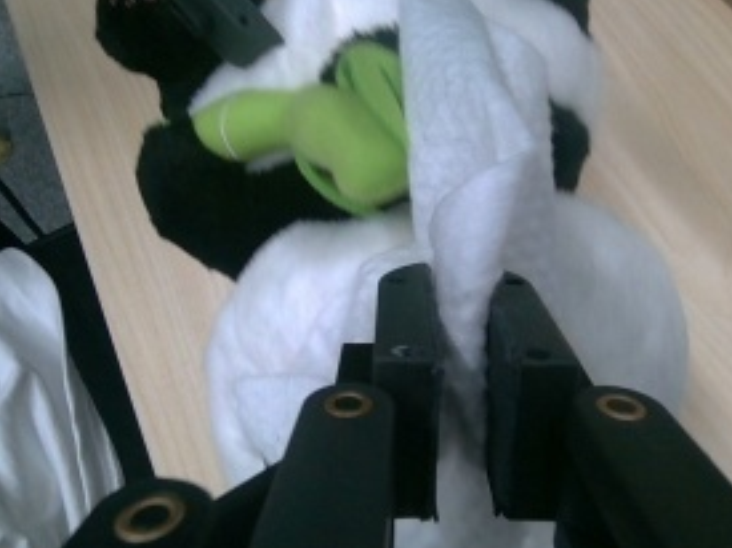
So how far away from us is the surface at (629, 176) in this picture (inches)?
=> 9.5 inches
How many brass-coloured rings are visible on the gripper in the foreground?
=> Three brass-coloured rings are visible on the gripper in the foreground.
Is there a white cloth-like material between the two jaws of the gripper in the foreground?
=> Yes, a white cloth-like material is between the two jaws.
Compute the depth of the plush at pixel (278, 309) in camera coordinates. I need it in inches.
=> 4.9 inches
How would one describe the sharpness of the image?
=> The image is somewhat soft and lacks fine detail.
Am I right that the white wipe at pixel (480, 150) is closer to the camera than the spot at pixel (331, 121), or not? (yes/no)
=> yes
